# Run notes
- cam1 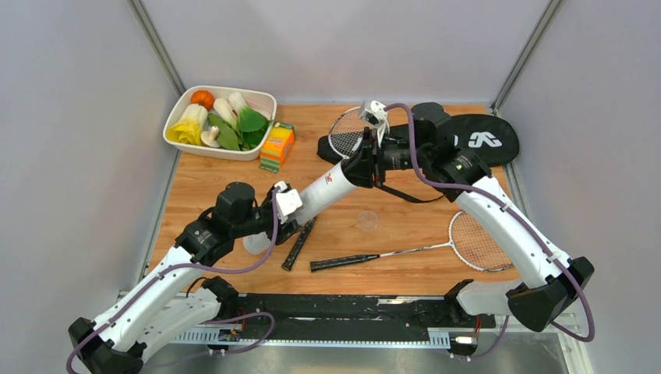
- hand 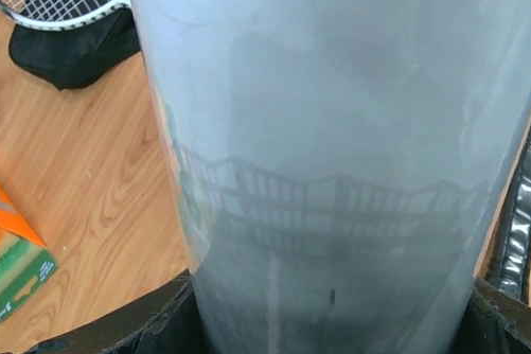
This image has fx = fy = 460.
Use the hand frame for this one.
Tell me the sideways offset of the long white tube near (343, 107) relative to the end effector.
Right: 3 mm.

